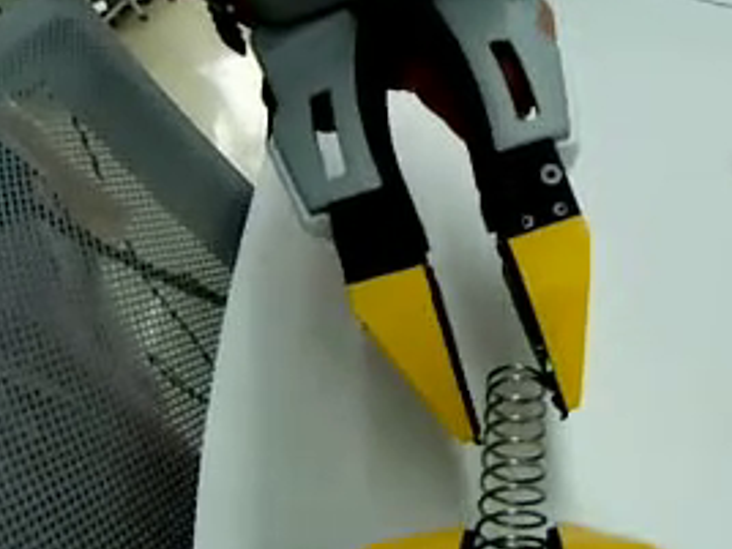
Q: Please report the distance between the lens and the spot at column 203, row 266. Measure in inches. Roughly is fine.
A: Somewhere near 12 in.
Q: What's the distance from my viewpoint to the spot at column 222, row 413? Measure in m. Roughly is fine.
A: Close to 0.22 m.
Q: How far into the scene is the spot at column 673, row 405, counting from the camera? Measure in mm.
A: Close to 172 mm.
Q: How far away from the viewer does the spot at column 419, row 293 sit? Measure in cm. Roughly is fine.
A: Maybe 14 cm.
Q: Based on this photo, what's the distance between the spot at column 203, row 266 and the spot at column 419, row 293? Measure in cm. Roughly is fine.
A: That's roughly 20 cm.
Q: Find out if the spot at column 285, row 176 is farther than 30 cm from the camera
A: No
